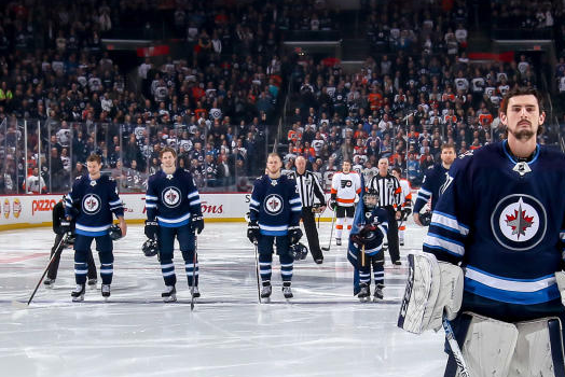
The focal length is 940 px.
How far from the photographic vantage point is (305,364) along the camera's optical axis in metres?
5.95

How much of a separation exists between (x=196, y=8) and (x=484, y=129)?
14261 millimetres

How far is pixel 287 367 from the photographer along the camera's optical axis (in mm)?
5849

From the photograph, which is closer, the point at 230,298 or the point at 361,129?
the point at 230,298

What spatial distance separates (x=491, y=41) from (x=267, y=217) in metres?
23.3

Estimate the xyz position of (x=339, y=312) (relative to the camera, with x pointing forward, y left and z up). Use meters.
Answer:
(8.34, -0.51, -1.11)

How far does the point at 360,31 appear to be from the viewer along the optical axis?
31.8 metres

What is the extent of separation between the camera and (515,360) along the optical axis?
10.8 ft

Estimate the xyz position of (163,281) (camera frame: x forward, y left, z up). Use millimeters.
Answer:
(10892, 1374, -1080)

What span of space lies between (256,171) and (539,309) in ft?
64.7

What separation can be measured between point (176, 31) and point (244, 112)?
5303 mm

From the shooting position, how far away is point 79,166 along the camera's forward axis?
21325 millimetres

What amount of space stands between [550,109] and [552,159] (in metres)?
24.4

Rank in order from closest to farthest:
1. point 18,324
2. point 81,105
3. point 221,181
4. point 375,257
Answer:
point 18,324, point 375,257, point 221,181, point 81,105

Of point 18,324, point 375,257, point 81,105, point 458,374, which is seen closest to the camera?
point 458,374

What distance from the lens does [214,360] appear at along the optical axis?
241 inches

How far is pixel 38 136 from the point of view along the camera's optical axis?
21.0 metres

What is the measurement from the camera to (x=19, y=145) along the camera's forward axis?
20.6 meters

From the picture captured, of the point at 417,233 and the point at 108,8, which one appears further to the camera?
the point at 108,8

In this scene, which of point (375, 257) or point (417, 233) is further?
point (417, 233)

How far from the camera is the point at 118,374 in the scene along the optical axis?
5.69m

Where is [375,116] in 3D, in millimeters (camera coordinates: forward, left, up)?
(27172, -2702, 2070)

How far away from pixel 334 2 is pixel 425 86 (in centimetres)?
604
